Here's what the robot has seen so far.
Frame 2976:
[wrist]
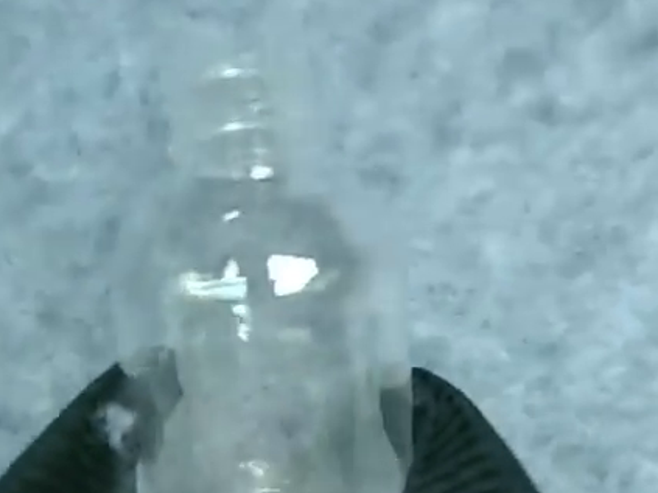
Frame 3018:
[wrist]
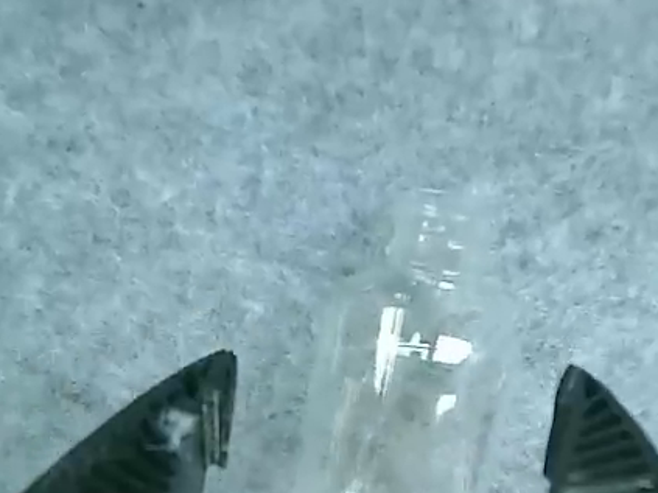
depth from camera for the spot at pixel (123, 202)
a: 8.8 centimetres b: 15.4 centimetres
b
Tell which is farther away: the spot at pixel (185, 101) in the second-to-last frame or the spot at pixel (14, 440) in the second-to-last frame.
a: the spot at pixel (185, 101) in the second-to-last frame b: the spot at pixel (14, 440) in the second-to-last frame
b
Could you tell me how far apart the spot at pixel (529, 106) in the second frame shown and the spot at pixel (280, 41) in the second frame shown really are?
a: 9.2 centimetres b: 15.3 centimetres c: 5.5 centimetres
c
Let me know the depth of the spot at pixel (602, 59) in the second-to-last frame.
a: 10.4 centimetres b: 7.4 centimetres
a
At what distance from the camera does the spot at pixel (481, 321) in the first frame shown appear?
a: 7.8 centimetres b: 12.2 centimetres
b
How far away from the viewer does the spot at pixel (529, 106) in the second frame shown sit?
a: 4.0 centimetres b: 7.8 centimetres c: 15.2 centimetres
c
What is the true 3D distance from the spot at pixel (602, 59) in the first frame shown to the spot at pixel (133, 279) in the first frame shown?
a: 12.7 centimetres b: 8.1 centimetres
b
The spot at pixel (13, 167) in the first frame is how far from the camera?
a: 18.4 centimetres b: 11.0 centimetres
b
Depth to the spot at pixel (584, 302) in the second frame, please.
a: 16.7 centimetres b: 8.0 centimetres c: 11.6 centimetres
a
